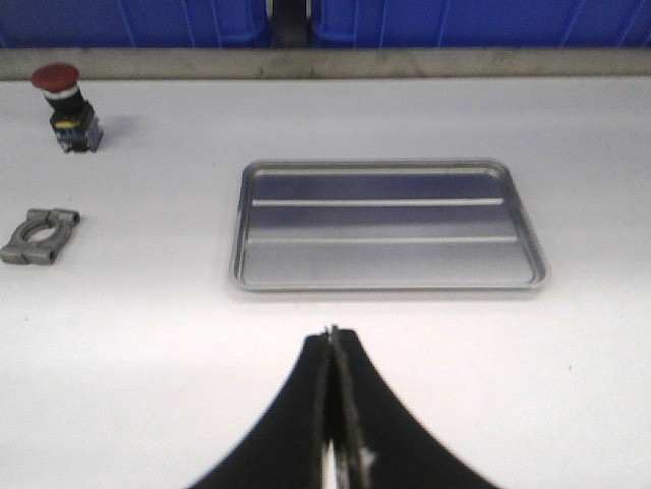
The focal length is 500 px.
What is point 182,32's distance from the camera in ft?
1.765

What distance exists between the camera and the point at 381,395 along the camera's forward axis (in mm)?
84

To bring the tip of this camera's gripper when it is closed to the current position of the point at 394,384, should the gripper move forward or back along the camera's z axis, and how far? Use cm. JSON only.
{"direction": "forward", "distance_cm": 20.7}

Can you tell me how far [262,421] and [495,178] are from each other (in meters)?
0.415

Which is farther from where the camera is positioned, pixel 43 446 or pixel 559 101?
pixel 559 101

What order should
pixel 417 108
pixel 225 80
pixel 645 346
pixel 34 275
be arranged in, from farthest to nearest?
pixel 225 80, pixel 417 108, pixel 34 275, pixel 645 346

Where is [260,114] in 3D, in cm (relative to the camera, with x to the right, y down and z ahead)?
(-6.4, -12.3, 52.3)

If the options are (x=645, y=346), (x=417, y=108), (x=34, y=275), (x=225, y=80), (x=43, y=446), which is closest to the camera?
(x=43, y=446)

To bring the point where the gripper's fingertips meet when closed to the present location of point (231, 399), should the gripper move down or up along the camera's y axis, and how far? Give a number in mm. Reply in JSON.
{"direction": "down", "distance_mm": 73}

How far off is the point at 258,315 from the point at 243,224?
8.8 centimetres

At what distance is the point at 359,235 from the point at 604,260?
0.191 metres

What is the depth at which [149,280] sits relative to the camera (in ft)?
1.240

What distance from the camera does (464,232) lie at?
0.409 meters

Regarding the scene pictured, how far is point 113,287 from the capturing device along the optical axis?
37.3 centimetres

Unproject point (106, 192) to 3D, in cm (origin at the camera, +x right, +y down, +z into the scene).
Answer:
(-18.9, -3.6, 44.2)

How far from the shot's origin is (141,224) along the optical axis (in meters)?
0.417

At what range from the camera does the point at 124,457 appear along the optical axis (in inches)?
11.49

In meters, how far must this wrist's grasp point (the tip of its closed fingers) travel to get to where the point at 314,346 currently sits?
0.016

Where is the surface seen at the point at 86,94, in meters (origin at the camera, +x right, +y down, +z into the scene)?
(-0.255, -0.150, 0.548)

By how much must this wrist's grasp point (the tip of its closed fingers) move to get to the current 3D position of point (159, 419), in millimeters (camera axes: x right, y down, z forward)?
(-102, 81, 191)

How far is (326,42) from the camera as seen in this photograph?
1.813 ft

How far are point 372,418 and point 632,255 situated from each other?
15.67 inches

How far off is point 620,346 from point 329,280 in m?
0.204

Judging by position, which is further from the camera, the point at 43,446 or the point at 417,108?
the point at 417,108

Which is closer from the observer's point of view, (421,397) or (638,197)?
(421,397)

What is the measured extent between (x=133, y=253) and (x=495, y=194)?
307 mm

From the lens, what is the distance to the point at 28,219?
1.326ft
